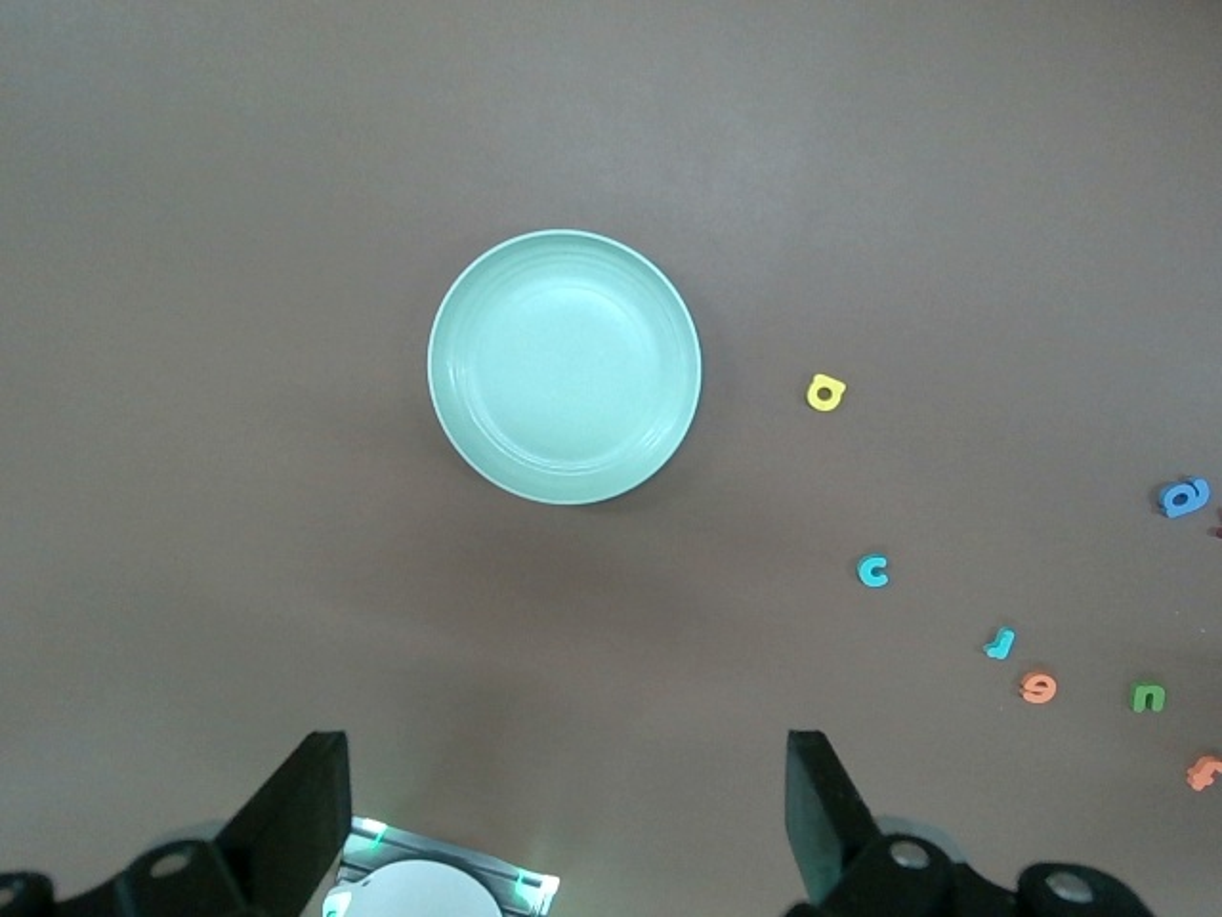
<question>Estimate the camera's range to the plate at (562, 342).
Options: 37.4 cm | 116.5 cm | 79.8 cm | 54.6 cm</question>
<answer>54.6 cm</answer>
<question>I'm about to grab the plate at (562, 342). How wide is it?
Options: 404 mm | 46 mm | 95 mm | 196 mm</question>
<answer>196 mm</answer>
